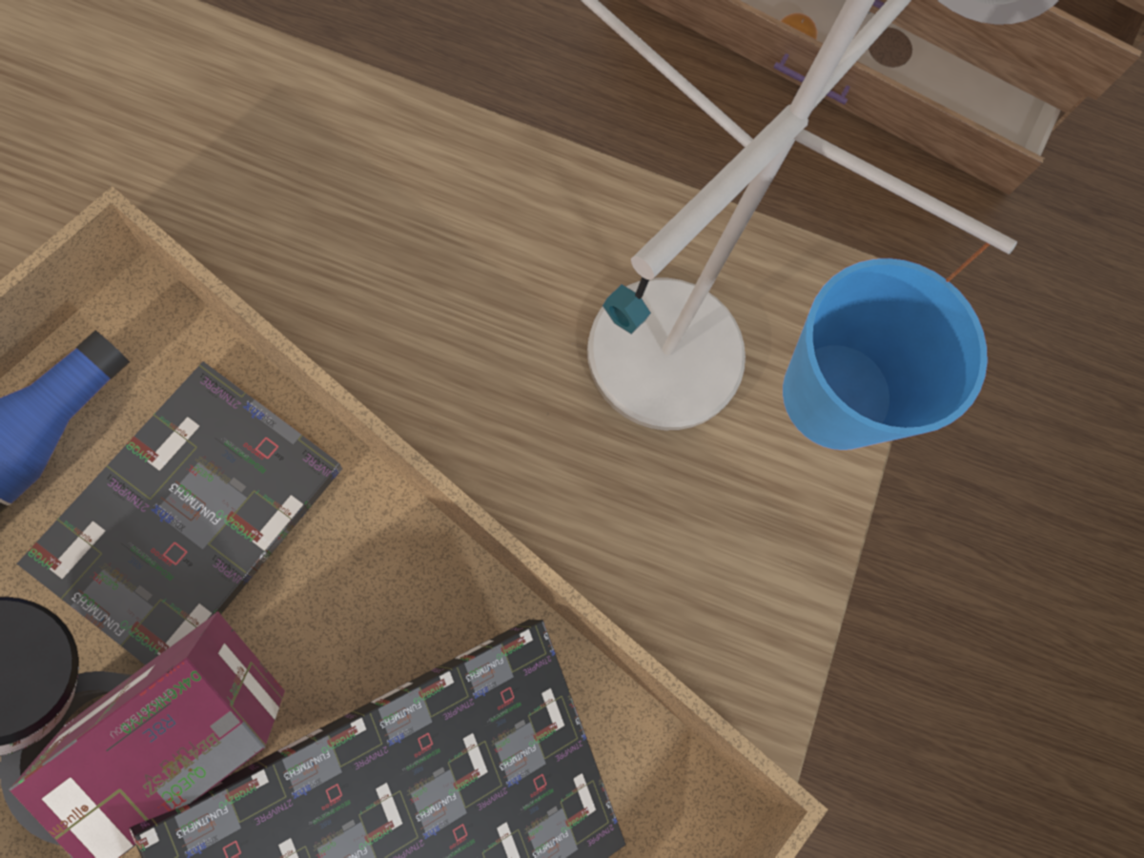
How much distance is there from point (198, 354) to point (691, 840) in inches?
18.57

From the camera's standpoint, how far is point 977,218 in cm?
182.8

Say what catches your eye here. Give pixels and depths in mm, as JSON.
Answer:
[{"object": "book", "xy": [181, 516], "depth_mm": 660}]

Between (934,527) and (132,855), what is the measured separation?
136.0 centimetres

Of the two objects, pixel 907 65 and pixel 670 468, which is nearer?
pixel 670 468

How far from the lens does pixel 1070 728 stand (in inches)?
62.56

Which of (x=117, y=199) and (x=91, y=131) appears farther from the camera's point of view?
(x=91, y=131)

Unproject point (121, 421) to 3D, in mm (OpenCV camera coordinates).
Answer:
(-310, -5, 690)

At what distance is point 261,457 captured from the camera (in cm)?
67.6

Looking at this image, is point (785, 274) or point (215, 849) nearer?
point (215, 849)

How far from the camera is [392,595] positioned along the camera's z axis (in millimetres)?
676

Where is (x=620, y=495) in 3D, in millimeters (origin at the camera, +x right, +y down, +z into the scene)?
(34, 47, 714)

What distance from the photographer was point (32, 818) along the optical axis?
0.575 metres

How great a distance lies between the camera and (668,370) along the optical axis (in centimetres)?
72.9

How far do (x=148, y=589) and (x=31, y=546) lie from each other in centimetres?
8.0

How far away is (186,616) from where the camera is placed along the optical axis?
0.643 m

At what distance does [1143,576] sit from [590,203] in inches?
53.68

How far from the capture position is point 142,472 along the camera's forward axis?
665mm
